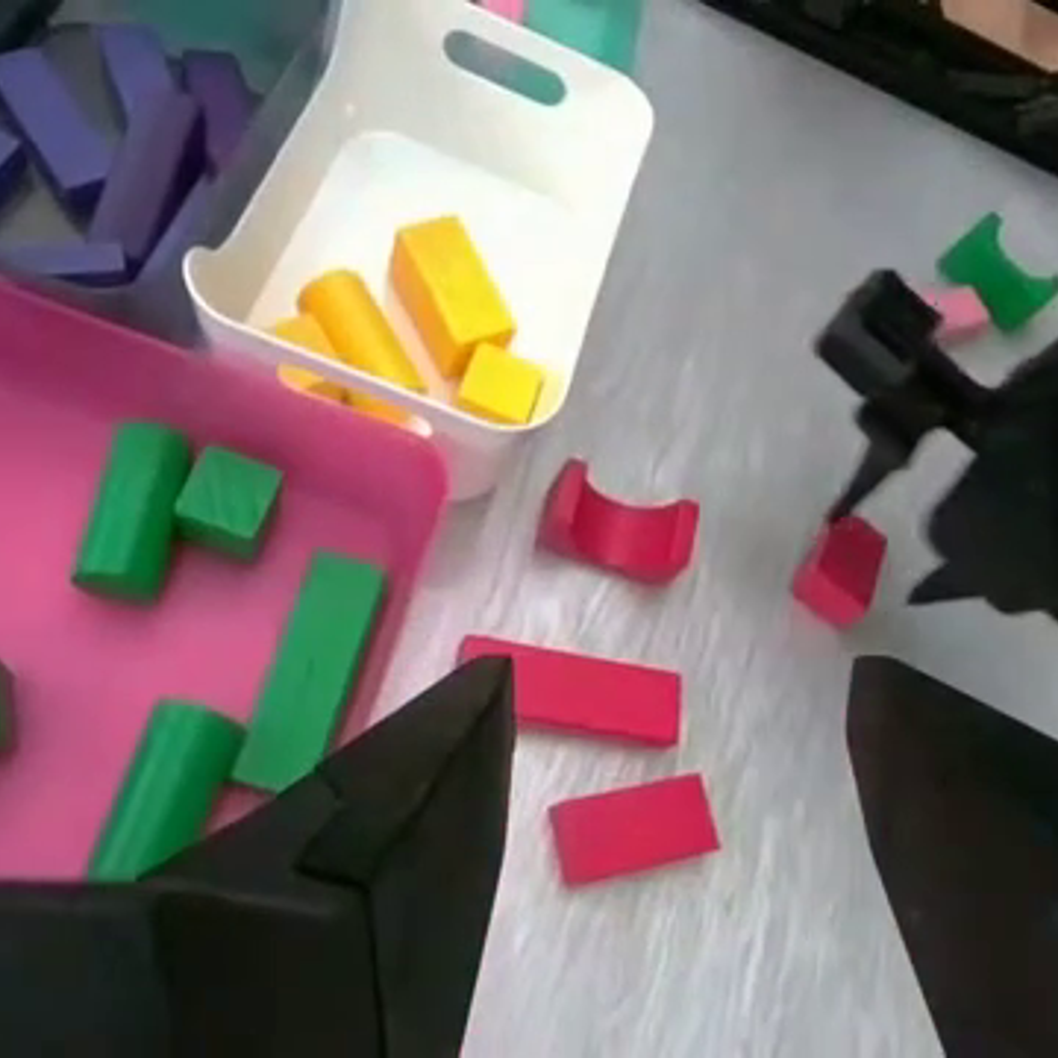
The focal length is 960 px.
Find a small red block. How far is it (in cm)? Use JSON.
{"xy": [639, 827], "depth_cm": 35.8}
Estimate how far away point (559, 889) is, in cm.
35.7
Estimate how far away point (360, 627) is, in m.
0.350
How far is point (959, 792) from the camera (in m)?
0.077
